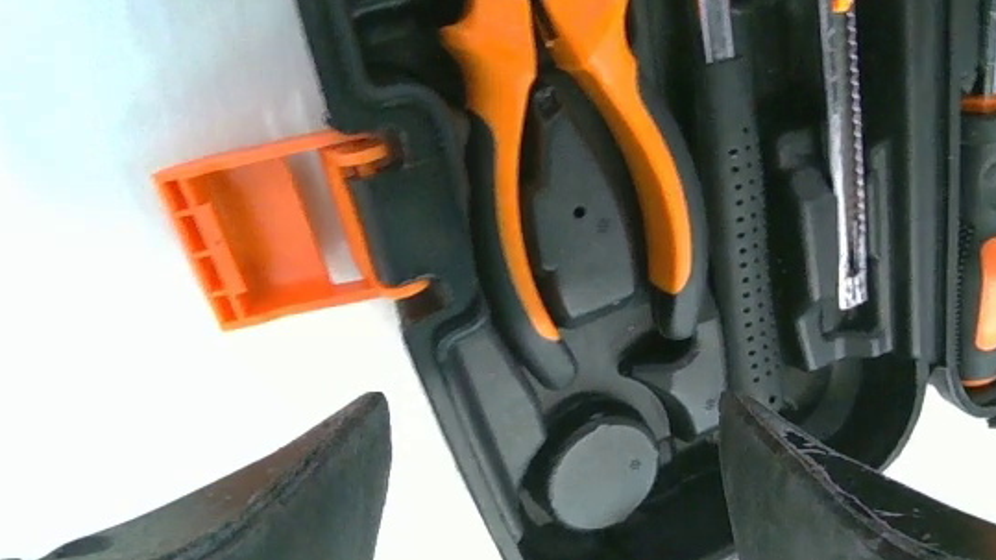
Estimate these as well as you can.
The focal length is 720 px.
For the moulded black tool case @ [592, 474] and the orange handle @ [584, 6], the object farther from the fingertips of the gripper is the orange handle.
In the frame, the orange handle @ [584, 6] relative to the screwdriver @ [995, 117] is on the left.
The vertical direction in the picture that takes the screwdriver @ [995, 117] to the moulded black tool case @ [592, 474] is down.
